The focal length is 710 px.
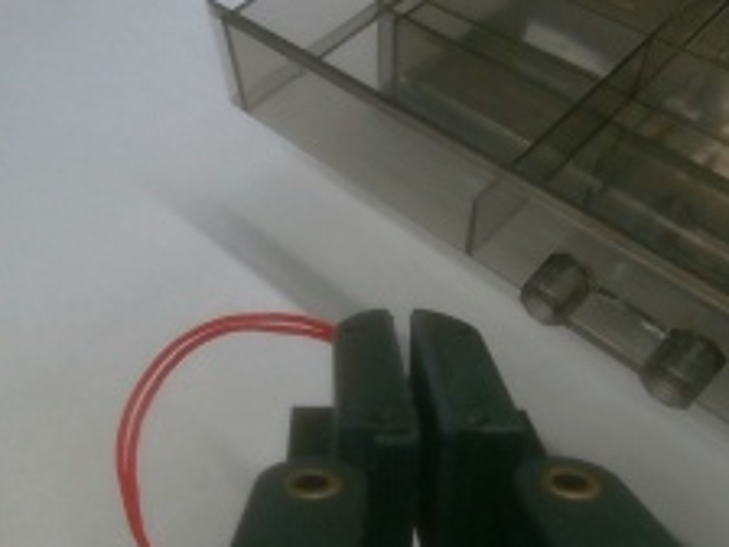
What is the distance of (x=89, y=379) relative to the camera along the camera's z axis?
17.8 cm

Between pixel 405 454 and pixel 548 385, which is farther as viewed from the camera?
pixel 548 385

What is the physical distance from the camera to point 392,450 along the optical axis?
0.241 feet

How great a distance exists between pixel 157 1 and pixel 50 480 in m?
0.200

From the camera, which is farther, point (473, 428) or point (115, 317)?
point (115, 317)

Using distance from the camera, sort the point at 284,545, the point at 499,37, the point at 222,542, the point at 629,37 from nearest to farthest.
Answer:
the point at 284,545
the point at 222,542
the point at 629,37
the point at 499,37

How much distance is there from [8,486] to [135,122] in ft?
0.425

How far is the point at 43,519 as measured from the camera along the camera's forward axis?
0.155 metres

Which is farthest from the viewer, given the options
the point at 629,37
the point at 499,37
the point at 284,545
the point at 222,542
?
the point at 499,37

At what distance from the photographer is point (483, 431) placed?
7.3cm

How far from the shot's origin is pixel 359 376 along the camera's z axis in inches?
3.33

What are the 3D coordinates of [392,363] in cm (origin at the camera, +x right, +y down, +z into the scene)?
(0.3, 1.1, 8.8)

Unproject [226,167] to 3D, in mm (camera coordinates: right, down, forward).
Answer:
(-44, -33, 226)

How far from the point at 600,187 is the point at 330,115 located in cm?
8.4

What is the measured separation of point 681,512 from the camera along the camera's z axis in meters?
0.157

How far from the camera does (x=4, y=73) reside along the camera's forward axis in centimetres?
25.8

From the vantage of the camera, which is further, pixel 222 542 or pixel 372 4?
pixel 372 4

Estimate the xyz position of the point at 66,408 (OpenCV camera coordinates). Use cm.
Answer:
(-7.5, 3.4, 17.3)

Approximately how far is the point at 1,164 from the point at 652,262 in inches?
7.94

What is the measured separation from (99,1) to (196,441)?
0.662ft

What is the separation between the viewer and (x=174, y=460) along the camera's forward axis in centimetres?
16.4

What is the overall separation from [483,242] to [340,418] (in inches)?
3.14

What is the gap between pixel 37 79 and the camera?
0.836ft
